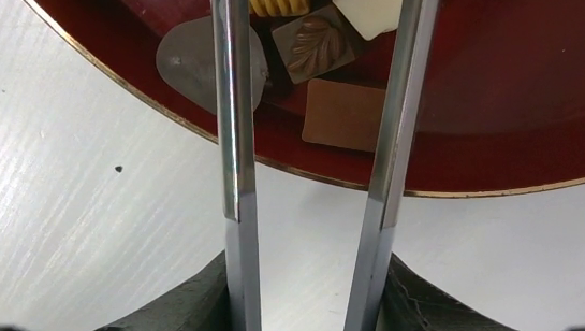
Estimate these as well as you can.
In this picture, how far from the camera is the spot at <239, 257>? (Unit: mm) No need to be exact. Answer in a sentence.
Relative to the camera, the spot at <239, 257> sits at a depth of 100 millimetres.

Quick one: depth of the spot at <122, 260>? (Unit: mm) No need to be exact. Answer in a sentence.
The distance from the camera to the spot at <122, 260> is 208 millimetres.

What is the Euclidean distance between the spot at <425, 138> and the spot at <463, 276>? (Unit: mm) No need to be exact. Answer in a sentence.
As the crow flies, the spot at <425, 138> to the spot at <463, 276> is 71 millimetres.

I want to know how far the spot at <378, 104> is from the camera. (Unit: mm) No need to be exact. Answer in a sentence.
From where the picture was taken, the spot at <378, 104> is about 144 millimetres away.

